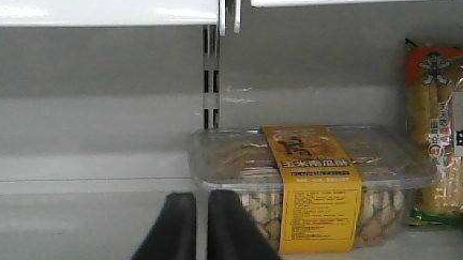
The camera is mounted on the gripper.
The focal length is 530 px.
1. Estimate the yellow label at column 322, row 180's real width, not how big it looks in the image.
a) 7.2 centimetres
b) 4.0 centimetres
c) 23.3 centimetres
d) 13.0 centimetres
a
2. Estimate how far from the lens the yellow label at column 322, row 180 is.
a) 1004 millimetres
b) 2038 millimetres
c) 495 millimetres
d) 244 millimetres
c
